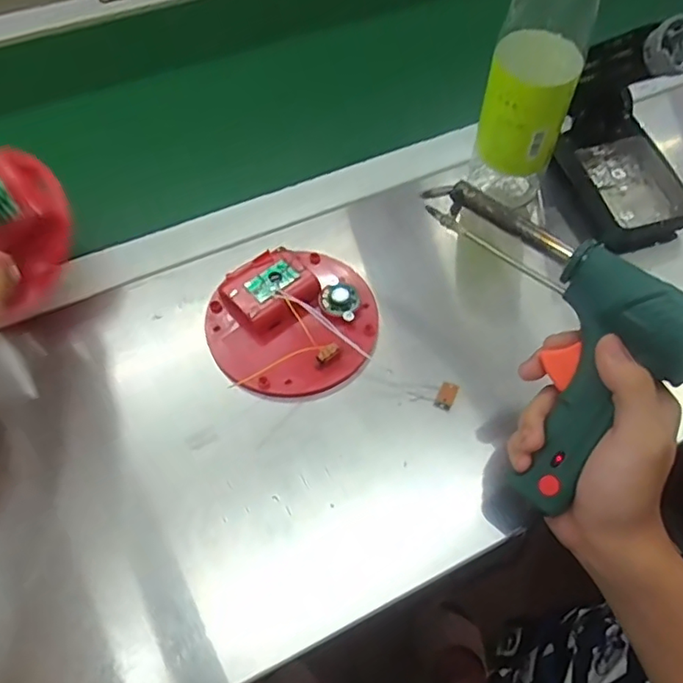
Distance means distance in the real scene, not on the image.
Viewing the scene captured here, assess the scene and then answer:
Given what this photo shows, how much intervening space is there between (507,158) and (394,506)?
0.277 meters

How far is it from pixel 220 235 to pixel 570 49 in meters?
0.297

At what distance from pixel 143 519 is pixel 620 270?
31.0 centimetres

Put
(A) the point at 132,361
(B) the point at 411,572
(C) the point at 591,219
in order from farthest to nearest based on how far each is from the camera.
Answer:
(C) the point at 591,219 > (A) the point at 132,361 > (B) the point at 411,572

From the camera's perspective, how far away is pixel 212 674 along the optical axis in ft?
1.014

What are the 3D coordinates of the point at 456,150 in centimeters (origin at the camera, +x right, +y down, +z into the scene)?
(10.0, -16.1, 50.4)

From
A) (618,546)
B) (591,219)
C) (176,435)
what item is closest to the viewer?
(618,546)

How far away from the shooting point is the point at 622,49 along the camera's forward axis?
1.448 ft

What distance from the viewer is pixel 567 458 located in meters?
0.312

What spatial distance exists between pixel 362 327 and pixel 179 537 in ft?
0.616

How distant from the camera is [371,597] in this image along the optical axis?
1.100ft

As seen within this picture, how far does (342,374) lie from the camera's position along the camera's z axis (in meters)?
0.404

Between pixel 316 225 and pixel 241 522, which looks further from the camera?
pixel 316 225

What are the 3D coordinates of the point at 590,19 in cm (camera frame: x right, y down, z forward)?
(16.5, -21.0, 38.9)

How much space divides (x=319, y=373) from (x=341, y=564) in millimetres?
130

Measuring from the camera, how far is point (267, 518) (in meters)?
0.355

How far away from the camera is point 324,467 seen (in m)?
0.368

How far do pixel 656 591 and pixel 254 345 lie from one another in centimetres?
30.0

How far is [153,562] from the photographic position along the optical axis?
33.3 cm

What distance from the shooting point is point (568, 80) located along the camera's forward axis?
42.7cm

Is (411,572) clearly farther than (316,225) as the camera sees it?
No

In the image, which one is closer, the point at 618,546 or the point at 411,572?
the point at 618,546

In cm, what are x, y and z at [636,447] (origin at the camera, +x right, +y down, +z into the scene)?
(15.0, 5.5, 27.5)
